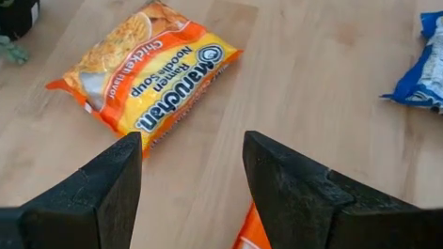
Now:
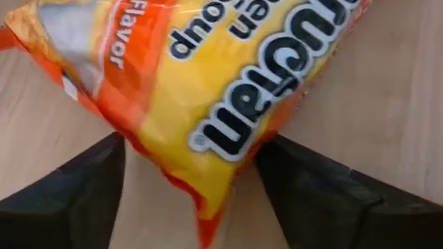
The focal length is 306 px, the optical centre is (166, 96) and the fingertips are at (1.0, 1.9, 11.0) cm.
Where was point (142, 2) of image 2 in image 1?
[122, 75]
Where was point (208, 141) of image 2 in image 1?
[141, 125]
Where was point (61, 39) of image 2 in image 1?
[89, 87]
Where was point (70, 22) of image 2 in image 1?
[93, 81]
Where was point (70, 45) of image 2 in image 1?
[92, 90]
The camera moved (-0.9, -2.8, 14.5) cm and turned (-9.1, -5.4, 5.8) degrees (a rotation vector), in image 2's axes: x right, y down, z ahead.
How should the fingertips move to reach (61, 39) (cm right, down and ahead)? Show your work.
In image 1: (89, 87)
Lens distortion: small
Without the rotation = (89, 87) rotated by (9.1, 5.4, -5.8) degrees = (115, 45)
Parallax in x = 115 - 61 = 54 px
Pixels from centre = 115 - 166 = -51 px
Depth = (focal length · move right - pixels from centre · move ahead) / parallax = (306 · (-0.9) - (-51) · 14.5) / 54 = (-275.4 - (-739.5)) / 54 = 464.1 / 54 = 8.6 cm
Right of the camera = (x - centre x) · depth / focal length = (61 - 166) · 8.6 / 306 = -3.0 cm
Down from the camera = (y - centre y) · depth / focal length = (39 - 96) · 8.6 / 306 = -1.6 cm
From the fingertips = (right, down, depth) - fingertips = (-3.0, -1.6, 8.6) - (1.0, 1.9, 11.0) = (-4.0, -3.5, -2.4) cm
Would the fingertips close on that exact spot? no
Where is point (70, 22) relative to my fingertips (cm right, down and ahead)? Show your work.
In image 1: (93, 81)
Lens distortion: small
Without the rotation = (93, 81) rotated by (9.1, 5.4, -5.8) degrees = (118, 38)
Parallax in x = 118 - 70 = 48 px
Pixels from centre = 118 - 166 = -48 px
Depth = (focal length · move right - pixels from centre · move ahead) / parallax = (306 · (-0.9) - (-48) · 14.5) / 48 = (-275.4 - (-696)) / 48 = 420.6 / 48 = 8.8 cm
Right of the camera = (x - centre x) · depth / focal length = (70 - 166) · 8.8 / 306 = -2.8 cm
Down from the camera = (y - centre y) · depth / focal length = (22 - 96) · 8.8 / 306 = -2.1 cm
From the fingertips = (right, down, depth) - fingertips = (-2.8, -2.1, 8.8) - (1.0, 1.9, 11.0) = (-3.8, -4.0, -2.2) cm
Would the fingertips close on that exact spot? no
